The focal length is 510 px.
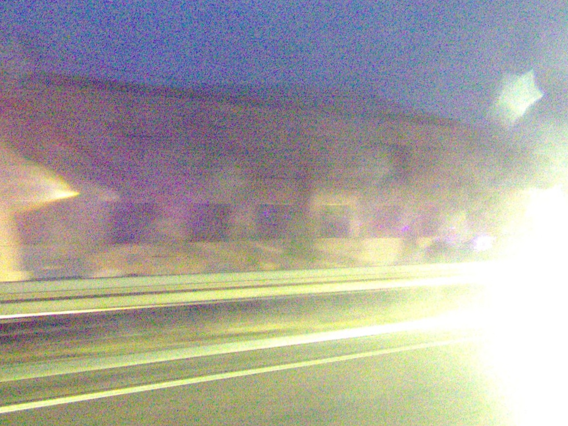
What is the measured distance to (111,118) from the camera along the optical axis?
33060 millimetres

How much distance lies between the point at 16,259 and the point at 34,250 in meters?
1.06

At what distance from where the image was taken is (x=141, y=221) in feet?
112

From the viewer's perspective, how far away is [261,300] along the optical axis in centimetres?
631

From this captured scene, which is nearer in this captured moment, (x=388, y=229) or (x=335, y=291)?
(x=335, y=291)

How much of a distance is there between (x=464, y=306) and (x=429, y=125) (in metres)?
37.9

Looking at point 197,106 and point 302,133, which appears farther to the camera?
point 302,133

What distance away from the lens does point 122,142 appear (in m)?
33.5

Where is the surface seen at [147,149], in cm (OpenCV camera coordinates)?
(-893, -401, 3408)

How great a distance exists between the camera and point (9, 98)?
3076 cm

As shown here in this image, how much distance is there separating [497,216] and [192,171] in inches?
1155

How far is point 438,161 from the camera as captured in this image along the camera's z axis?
4431 cm

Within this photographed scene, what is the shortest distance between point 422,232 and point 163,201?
22.3 m

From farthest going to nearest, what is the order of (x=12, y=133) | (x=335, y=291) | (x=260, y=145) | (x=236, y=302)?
(x=260, y=145) → (x=12, y=133) → (x=335, y=291) → (x=236, y=302)

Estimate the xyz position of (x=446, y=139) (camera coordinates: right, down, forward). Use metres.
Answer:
(14.41, -6.26, 44.74)

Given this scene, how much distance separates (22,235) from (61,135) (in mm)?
6191

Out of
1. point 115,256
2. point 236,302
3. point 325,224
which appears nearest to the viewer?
point 236,302

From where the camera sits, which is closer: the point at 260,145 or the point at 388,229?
the point at 260,145

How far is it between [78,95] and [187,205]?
9452 millimetres

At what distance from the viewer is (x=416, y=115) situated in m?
44.7

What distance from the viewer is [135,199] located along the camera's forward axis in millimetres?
34055

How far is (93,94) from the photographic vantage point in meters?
32.6

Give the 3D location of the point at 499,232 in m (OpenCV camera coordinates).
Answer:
(18.60, 1.61, 43.34)
